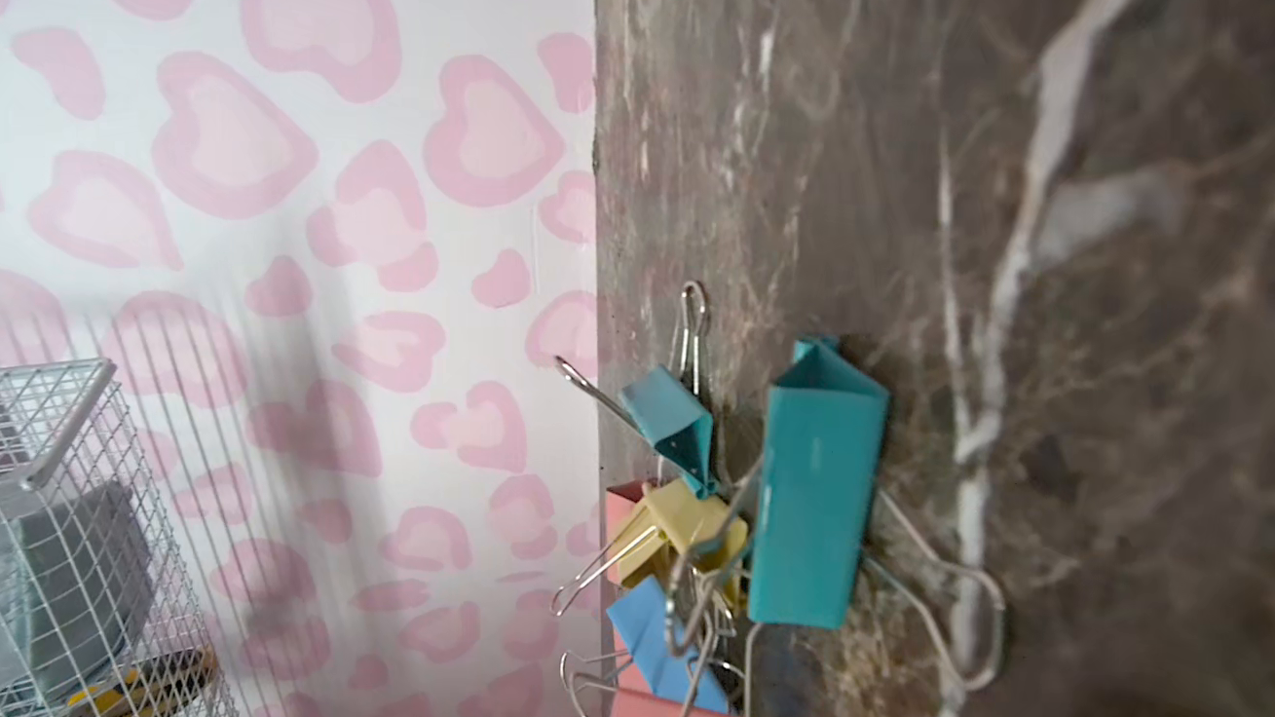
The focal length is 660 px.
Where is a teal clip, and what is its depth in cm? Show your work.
Location: (827, 407)
Edge pixels: (791, 623), (836, 352)
Size in the image = sqrt((836 - 791)^2 + (623 - 352)^2) = 275 px
Real size: about 5.2 cm
Depth = focal length * real size / size in the image = 660 * 5.2 / 275 = 12.5 cm
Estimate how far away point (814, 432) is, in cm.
11.6
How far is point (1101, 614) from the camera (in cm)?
8.1
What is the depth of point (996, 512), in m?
0.096
